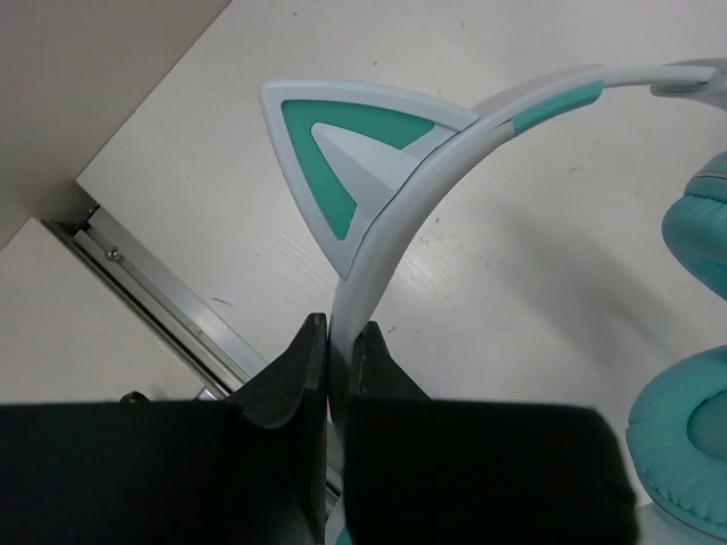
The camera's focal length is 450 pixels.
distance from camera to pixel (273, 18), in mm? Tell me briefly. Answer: The estimated depth of pixel (273, 18) from the camera is 345 mm.
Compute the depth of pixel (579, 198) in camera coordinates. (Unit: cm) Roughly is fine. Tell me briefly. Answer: Looking through the camera, pixel (579, 198) is about 33 cm away.
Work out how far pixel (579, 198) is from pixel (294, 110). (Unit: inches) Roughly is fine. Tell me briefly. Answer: In the real scene, pixel (579, 198) and pixel (294, 110) are separated by 11 in, point to point.
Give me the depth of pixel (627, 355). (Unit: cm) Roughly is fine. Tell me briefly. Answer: The distance from the camera to pixel (627, 355) is 33 cm.
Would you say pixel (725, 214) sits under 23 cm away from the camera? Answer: Yep
